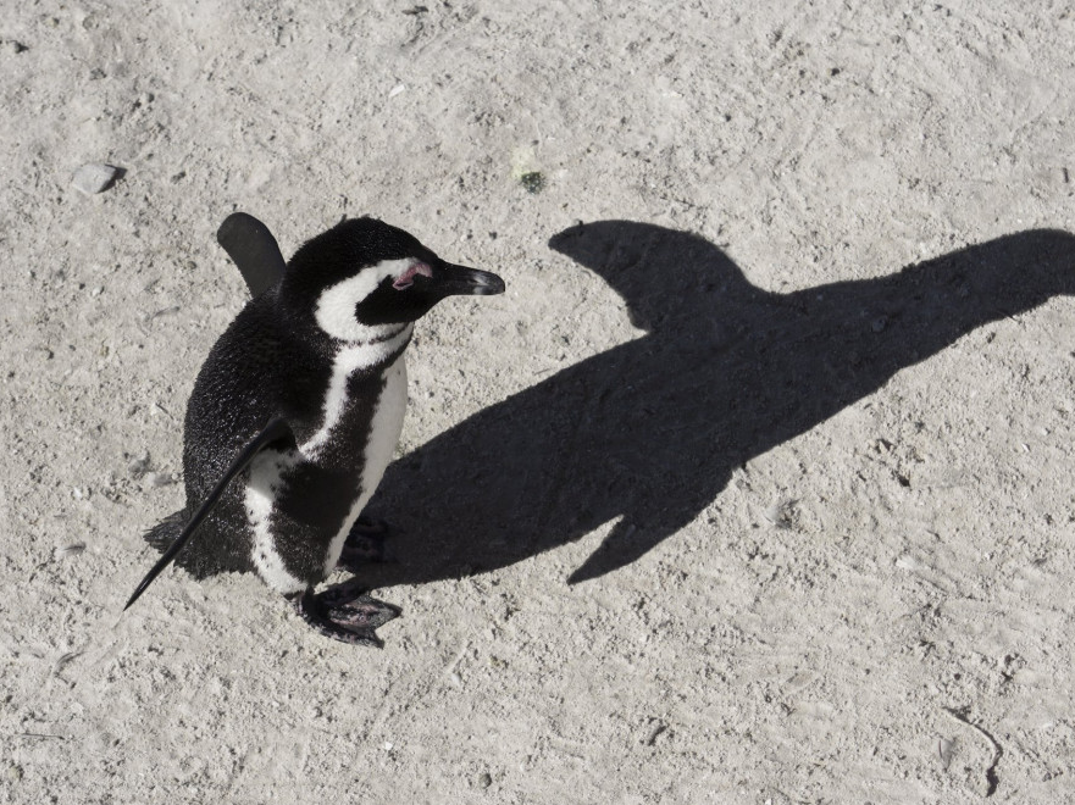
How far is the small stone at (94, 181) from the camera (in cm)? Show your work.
Endpoints: (71, 179), (120, 179)
True size ~ 12.4 cm
Size in the image = 120 - 71 = 49 px
Focal length ~ 1290 px
Distance = focal length * true size / size in the image = 1290 * 12.4 / 49 = 326.4 cm
